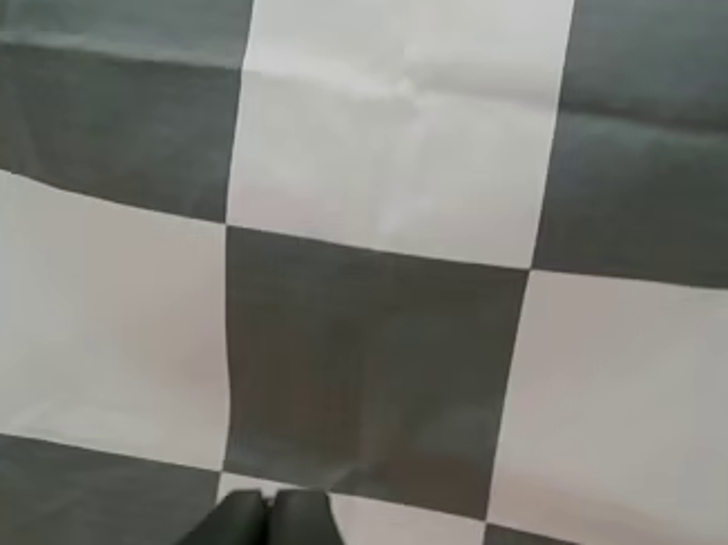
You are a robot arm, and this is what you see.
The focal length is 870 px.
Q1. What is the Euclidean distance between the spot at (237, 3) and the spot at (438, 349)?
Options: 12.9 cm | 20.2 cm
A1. 20.2 cm

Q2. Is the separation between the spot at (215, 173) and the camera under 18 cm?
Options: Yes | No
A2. No

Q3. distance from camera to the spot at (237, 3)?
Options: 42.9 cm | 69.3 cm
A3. 42.9 cm

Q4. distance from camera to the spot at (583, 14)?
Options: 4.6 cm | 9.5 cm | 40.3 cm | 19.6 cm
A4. 40.3 cm

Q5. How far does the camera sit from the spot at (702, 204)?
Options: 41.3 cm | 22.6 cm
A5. 41.3 cm

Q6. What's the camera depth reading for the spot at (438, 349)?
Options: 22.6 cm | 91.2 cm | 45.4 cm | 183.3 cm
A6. 45.4 cm

